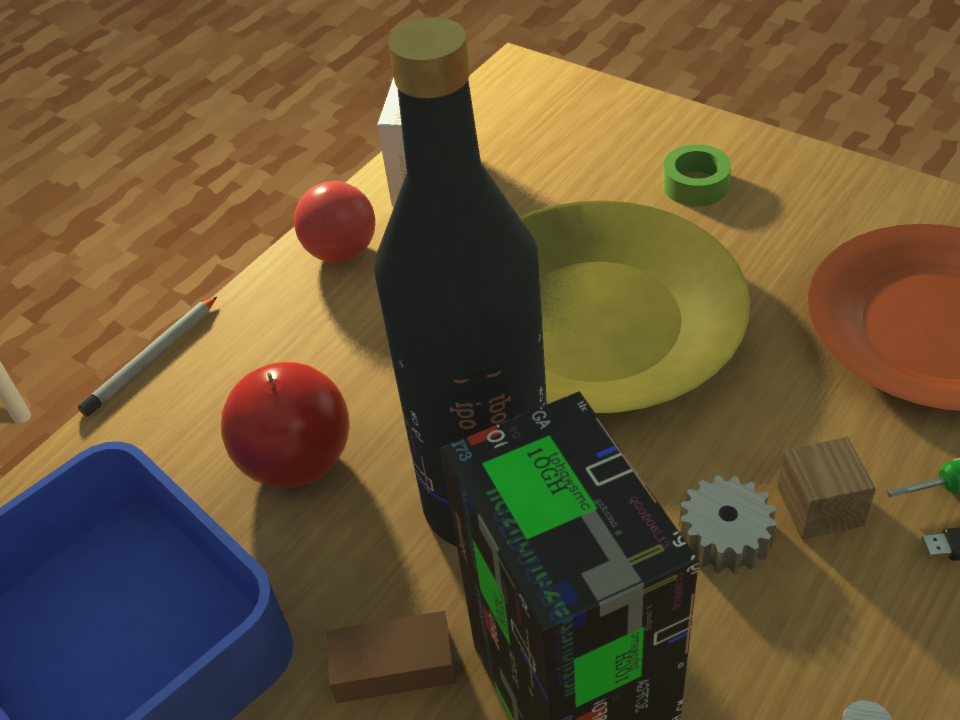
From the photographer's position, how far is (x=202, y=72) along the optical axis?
2.426 m

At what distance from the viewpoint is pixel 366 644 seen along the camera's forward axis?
1.873 feet

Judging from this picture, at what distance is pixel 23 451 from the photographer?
5.699 ft

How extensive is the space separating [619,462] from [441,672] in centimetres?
18.0

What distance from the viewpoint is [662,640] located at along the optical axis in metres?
0.451

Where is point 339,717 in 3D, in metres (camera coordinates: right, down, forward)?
(-0.071, 0.181, 0.567)

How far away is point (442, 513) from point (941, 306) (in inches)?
13.94

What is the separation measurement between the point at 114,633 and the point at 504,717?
217 mm

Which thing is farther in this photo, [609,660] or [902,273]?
[902,273]

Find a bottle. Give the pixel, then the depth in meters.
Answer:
(453, 269), 0.481 meters

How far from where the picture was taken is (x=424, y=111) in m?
0.439

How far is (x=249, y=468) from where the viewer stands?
2.078ft

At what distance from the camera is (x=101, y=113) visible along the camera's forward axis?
235.0 cm

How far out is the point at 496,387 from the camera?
528 mm

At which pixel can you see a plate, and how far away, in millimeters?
(633, 303), 743 millimeters

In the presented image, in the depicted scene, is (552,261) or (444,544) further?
(552,261)

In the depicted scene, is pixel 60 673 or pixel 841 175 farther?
pixel 841 175

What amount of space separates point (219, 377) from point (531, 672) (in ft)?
1.172

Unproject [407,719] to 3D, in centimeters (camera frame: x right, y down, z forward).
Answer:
(-3.6, 18.1, 56.3)
